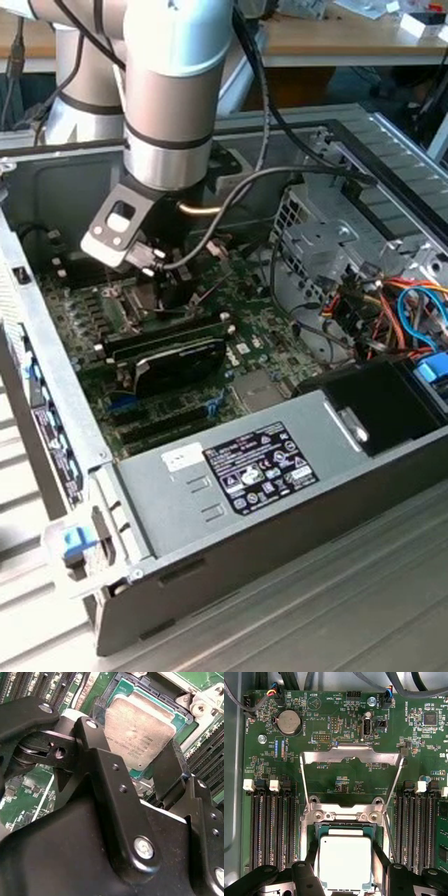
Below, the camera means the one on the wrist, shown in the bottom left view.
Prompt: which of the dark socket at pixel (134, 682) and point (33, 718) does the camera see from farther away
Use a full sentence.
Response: Out of the dark socket at pixel (134, 682) and point (33, 718), the one further from the camera is the dark socket at pixel (134, 682).

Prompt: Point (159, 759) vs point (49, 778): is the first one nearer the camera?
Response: Yes.

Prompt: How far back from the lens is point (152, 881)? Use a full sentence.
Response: Seen from the camera, point (152, 881) lies at a depth of 6.8 cm.

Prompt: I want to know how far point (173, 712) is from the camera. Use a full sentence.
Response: From the viewpoint of this photo, point (173, 712) is 13.8 cm away.

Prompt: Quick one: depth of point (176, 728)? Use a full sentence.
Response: The distance from the camera to point (176, 728) is 14.4 cm.

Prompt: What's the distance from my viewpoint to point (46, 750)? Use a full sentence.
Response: The camera is separated from point (46, 750) by 10.8 cm.

